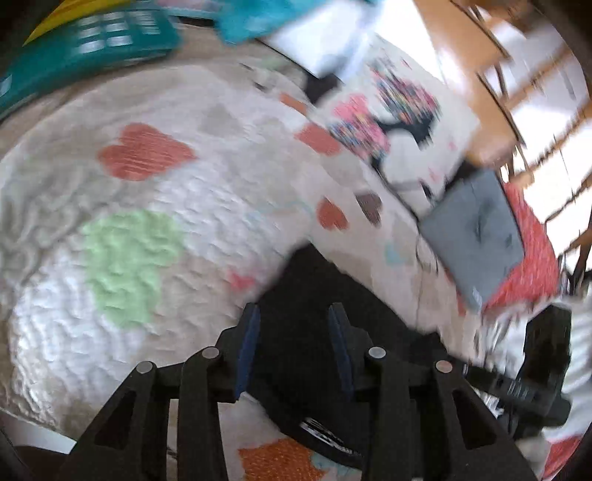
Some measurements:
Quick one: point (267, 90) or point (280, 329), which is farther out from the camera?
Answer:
point (267, 90)
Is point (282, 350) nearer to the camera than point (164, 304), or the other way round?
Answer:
point (164, 304)
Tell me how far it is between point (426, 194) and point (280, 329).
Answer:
about 0.478m
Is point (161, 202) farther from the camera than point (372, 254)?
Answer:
no
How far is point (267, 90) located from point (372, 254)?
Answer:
about 0.352m
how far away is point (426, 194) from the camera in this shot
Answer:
about 0.468m
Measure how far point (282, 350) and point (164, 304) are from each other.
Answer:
about 0.100m
